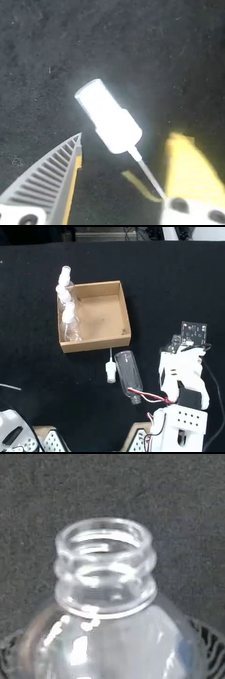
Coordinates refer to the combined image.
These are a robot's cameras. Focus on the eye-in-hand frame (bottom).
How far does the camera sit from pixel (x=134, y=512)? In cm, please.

22.0

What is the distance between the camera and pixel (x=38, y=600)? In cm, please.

20.5

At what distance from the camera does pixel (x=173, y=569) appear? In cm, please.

21.0

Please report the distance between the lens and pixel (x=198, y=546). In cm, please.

21.4

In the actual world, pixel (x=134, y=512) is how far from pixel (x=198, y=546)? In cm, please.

3.6

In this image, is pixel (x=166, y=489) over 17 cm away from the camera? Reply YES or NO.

YES

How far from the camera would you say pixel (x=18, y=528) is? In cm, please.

21.7

